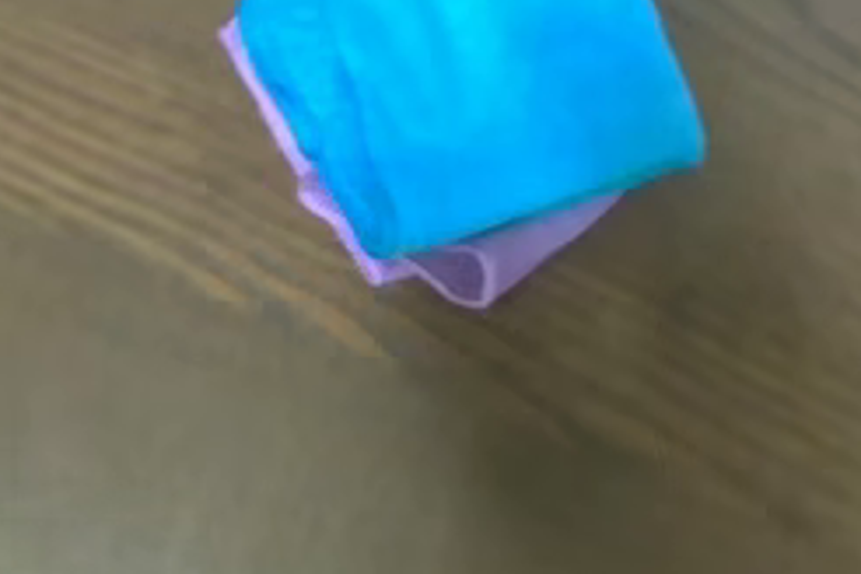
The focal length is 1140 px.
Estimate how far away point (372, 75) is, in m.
0.40
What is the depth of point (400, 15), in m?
0.40
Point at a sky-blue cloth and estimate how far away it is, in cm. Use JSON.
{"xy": [467, 61], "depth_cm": 40.6}
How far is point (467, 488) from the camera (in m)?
0.44
